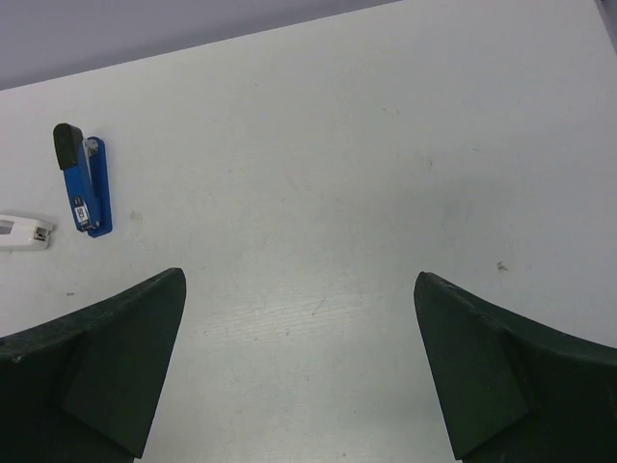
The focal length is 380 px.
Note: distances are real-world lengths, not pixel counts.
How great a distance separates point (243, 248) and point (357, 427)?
233mm

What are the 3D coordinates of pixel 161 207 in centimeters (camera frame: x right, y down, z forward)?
(-19.1, -2.9, 49.8)

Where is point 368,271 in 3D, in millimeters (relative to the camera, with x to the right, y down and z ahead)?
(70, 46, 425)

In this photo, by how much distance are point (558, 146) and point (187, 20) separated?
505 millimetres

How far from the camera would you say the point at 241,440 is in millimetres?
401

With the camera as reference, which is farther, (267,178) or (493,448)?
(267,178)

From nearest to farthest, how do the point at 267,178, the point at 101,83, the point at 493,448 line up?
the point at 493,448
the point at 267,178
the point at 101,83

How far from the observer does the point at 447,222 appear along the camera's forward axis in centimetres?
42.4

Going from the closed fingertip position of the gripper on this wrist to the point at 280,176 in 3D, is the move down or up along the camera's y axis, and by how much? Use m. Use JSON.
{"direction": "up", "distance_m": 0.087}

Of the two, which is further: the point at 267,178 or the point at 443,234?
the point at 267,178

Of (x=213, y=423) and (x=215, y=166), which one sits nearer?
(x=213, y=423)

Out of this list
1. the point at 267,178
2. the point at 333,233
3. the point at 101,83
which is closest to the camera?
the point at 333,233

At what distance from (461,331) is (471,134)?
0.399m

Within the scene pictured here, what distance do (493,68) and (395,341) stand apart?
1.153 ft

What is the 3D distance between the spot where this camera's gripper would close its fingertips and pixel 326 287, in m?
0.285

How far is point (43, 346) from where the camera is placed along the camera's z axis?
72 millimetres

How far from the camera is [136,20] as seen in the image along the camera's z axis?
20.45 inches

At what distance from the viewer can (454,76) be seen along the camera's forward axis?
0.471 m

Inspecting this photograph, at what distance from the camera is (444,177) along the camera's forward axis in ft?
1.440

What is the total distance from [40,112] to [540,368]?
2.363 ft

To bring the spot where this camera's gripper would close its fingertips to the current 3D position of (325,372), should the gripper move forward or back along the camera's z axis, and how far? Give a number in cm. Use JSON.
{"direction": "forward", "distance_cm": 25.5}

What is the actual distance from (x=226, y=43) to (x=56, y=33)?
0.768 feet

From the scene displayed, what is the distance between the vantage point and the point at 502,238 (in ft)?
1.339

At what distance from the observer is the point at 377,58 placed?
500mm

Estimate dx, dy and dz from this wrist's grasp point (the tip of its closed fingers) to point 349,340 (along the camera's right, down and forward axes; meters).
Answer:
(0.049, 0.100, 0.259)

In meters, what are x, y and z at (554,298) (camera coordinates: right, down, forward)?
(0.253, 0.070, 0.383)

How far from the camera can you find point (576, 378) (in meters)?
0.061
